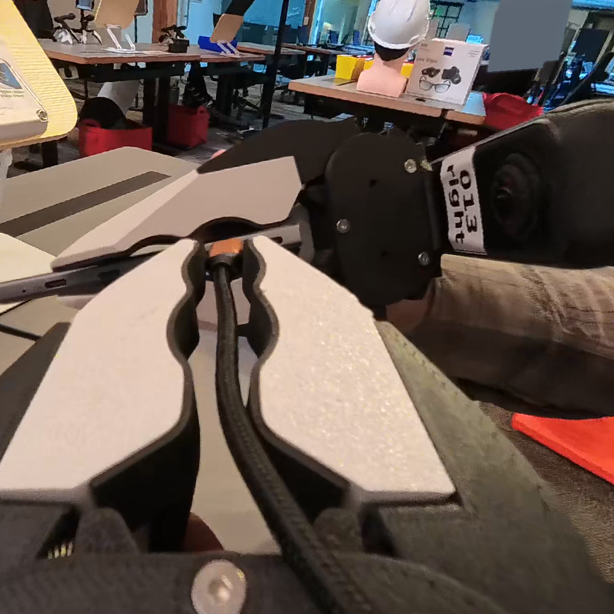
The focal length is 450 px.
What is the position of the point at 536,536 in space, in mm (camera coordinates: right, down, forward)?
(28, 29, 66)

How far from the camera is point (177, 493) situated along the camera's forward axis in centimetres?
7.6

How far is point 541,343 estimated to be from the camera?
309 mm

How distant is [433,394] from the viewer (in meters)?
0.084

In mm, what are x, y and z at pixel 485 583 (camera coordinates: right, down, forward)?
(20, 32, 60)

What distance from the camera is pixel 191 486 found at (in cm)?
29.9

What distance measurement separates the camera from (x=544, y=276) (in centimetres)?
31.0

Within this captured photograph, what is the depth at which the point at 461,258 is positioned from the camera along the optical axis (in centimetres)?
30.4

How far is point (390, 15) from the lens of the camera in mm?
1664

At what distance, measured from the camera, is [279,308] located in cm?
9.8

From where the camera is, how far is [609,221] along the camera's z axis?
0.130m
